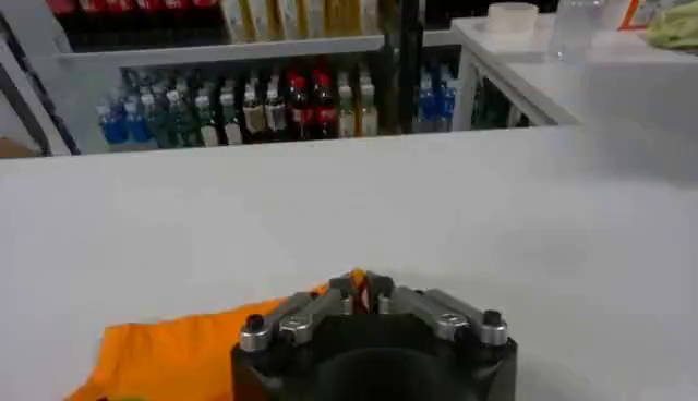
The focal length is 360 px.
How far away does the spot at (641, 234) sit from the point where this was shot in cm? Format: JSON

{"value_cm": 26.3}

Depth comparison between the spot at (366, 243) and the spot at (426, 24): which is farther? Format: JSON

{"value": "spot at (426, 24)"}

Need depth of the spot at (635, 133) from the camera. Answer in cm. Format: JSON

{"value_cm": 38.5}

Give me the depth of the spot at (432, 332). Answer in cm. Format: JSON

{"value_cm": 14.4}

